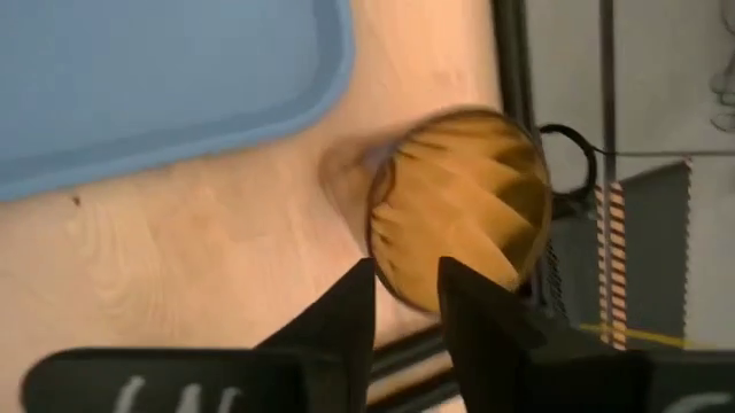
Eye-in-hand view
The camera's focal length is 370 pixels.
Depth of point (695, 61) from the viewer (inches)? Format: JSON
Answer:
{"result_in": 65.0}
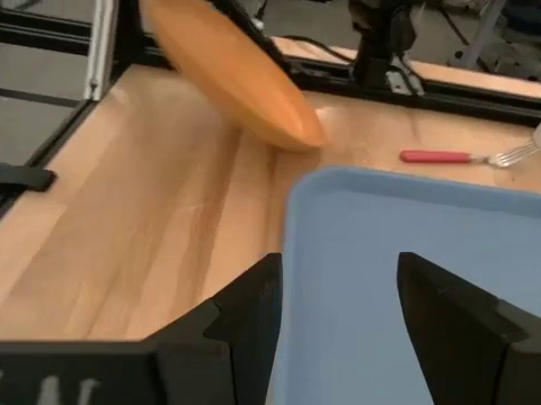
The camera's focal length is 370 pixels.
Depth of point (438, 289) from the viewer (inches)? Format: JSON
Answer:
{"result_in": 3.0}
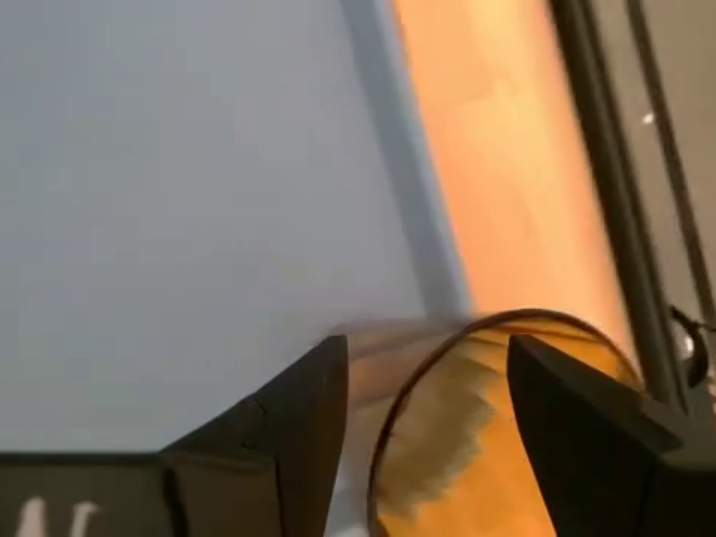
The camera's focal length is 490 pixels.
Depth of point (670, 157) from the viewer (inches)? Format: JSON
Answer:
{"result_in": 59.8}
